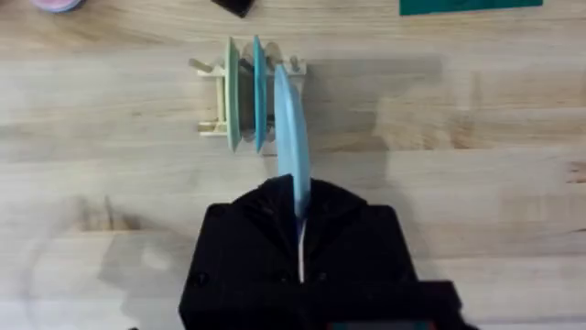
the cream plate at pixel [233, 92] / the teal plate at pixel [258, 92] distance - 0.03 m
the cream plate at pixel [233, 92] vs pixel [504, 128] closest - the cream plate at pixel [233, 92]
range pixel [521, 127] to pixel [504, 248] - 0.15 m
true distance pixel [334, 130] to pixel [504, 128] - 0.20 m
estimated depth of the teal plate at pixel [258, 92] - 0.29 m
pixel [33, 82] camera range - 0.41 m
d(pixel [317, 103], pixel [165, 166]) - 0.20 m
